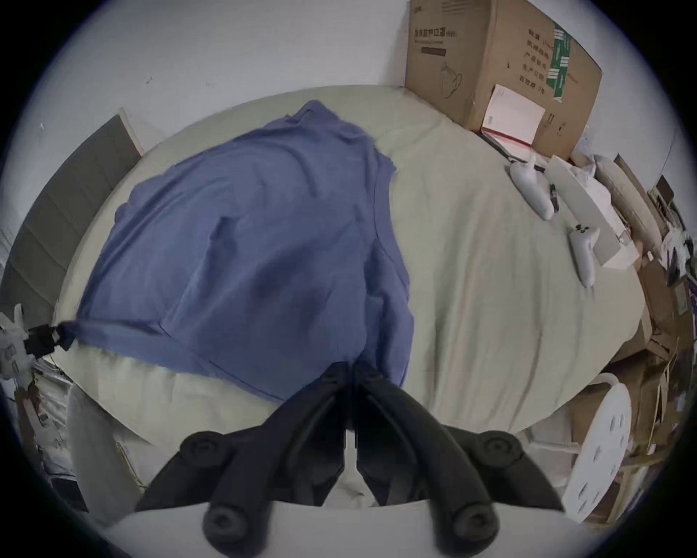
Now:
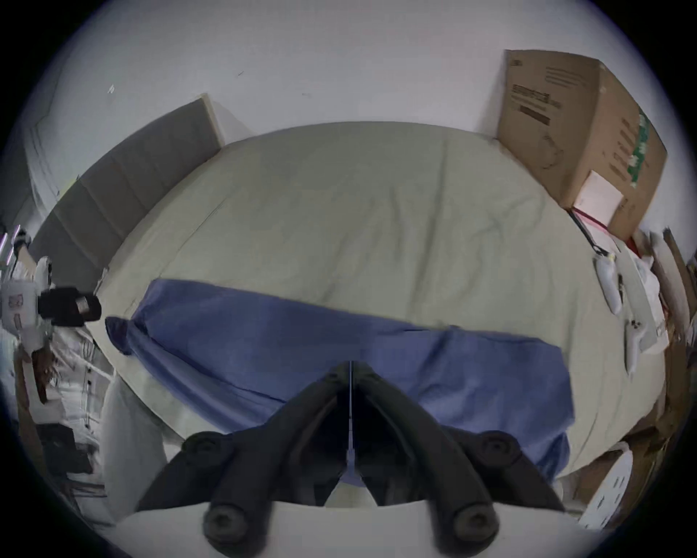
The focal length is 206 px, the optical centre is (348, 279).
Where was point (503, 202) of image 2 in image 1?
[378, 130]
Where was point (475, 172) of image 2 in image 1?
[355, 113]
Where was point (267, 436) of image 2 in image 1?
on the gripper
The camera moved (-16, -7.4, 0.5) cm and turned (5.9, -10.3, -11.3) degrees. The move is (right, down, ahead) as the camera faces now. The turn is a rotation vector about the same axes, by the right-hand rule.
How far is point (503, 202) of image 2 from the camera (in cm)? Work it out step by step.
Same point in image 1: (378, 130)
Lens distortion: too large to triangulate
Estimated depth: about 34.6 cm
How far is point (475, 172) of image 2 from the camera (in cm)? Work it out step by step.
Same point in image 1: (355, 113)
Lens distortion: too large to triangulate
Estimated depth: about 42.5 cm
